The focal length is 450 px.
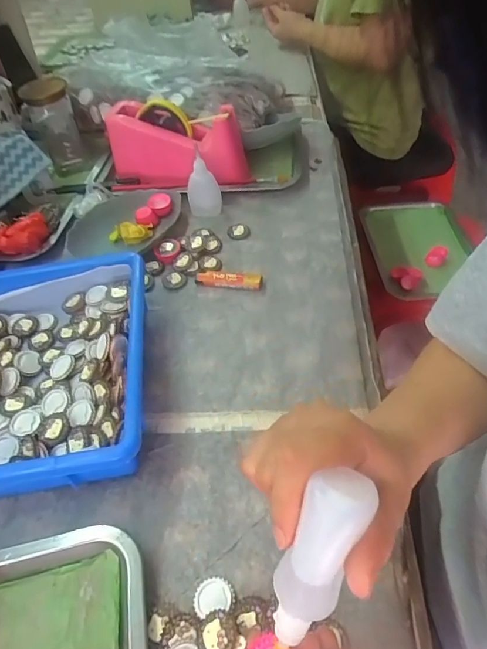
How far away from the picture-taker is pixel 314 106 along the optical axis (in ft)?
2.746

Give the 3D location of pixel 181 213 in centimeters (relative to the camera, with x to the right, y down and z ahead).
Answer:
(-8.7, -15.6, 63.2)

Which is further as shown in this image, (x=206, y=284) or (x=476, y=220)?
(x=476, y=220)

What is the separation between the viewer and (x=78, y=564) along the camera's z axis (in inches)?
13.68

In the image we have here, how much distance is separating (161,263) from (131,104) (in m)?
0.261

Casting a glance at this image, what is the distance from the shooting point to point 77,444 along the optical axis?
0.376 metres

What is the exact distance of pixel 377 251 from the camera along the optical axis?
1045mm

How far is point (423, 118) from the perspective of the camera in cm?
109.2

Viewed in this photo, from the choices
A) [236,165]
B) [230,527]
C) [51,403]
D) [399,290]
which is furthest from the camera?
[399,290]

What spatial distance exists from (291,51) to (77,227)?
675 mm

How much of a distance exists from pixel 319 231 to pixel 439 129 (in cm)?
79.6

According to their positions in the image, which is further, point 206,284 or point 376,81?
point 376,81

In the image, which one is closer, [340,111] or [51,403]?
[51,403]

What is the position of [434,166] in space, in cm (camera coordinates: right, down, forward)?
(51.3, -42.6, 120.4)

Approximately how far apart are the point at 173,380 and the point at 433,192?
108.5 cm

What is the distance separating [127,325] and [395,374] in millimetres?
789

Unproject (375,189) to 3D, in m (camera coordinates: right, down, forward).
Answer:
(0.352, -0.361, 1.193)

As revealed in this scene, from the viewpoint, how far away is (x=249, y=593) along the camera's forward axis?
0.329 m

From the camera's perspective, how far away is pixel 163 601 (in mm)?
334

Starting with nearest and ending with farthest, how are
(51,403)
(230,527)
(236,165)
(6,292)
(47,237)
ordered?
(230,527), (51,403), (6,292), (47,237), (236,165)

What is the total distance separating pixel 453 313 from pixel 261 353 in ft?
0.617

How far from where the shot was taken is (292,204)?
0.614 metres

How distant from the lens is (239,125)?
0.642m
